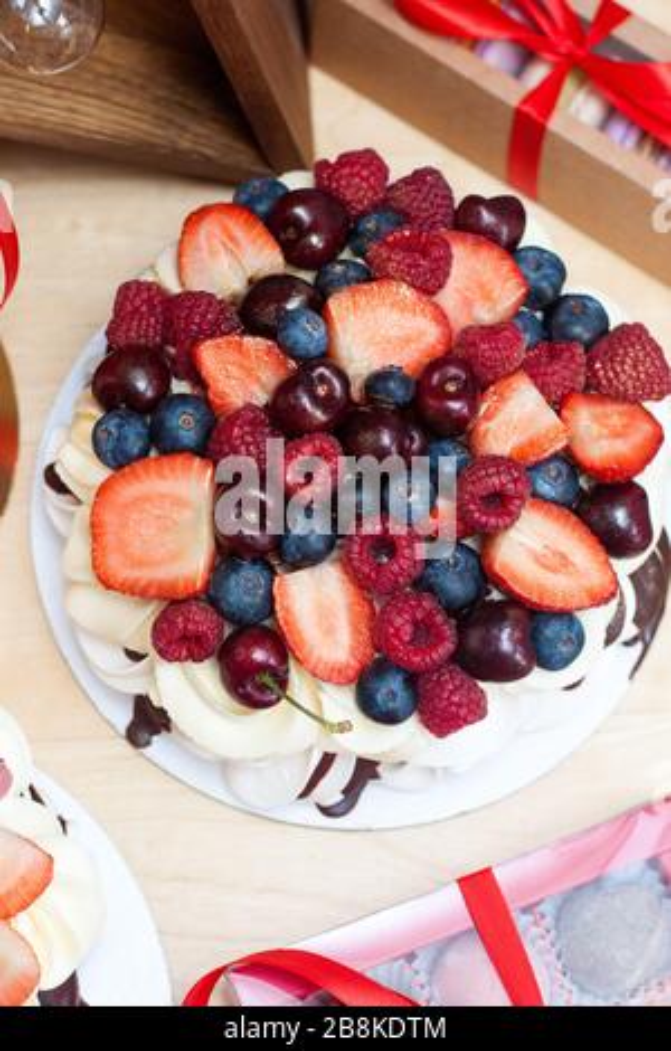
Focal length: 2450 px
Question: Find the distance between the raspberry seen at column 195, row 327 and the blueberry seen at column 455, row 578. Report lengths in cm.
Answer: 9.6 centimetres.

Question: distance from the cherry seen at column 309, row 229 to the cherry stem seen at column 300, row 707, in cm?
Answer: 13.1 centimetres.

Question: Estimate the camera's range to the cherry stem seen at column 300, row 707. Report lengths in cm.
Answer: 62.5 centimetres.

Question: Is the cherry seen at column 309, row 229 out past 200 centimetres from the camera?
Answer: No.

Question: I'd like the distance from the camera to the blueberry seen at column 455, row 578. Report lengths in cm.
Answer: 62.5 centimetres.

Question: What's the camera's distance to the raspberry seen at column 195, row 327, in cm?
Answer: 64.4 centimetres.

